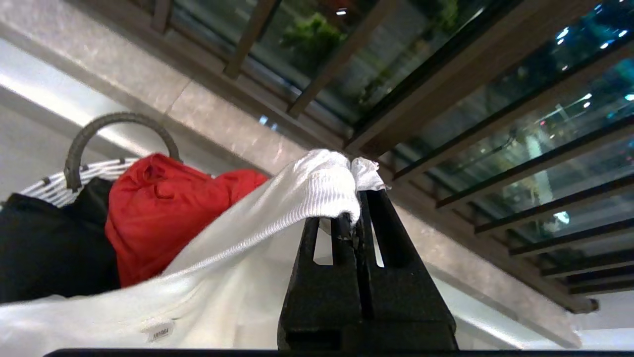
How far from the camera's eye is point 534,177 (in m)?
0.617

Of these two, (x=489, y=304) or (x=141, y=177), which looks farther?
(x=489, y=304)

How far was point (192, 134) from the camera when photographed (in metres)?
0.563

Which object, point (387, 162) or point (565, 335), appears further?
point (565, 335)

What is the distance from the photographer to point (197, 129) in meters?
0.558

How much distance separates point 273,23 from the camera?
0.498 metres

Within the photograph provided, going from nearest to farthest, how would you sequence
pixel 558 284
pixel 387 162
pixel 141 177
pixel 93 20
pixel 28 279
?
pixel 28 279 → pixel 141 177 → pixel 93 20 → pixel 387 162 → pixel 558 284

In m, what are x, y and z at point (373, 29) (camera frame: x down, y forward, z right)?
(-0.198, 0.418, 0.071)

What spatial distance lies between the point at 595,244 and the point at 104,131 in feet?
3.724

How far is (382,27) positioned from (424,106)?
15.2cm

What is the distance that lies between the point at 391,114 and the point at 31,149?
28.45 inches

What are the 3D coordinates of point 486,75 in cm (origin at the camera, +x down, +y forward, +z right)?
(-15.3, 46.3, 24.2)

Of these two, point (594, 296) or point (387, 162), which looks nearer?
point (387, 162)

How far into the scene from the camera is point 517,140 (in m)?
0.557

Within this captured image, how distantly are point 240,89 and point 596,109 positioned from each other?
56.3 cm

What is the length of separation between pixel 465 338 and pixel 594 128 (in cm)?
85.6

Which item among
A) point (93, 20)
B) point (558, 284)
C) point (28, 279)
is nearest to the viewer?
point (28, 279)

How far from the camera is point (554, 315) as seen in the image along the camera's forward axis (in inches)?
35.80

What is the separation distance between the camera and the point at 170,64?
1.857 ft

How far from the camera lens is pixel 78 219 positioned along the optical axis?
38.3 cm

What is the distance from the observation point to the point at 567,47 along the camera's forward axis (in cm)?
41.3

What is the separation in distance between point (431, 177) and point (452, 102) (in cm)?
22.4

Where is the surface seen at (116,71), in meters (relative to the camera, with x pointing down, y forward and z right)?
(-0.180, 0.520, -0.332)
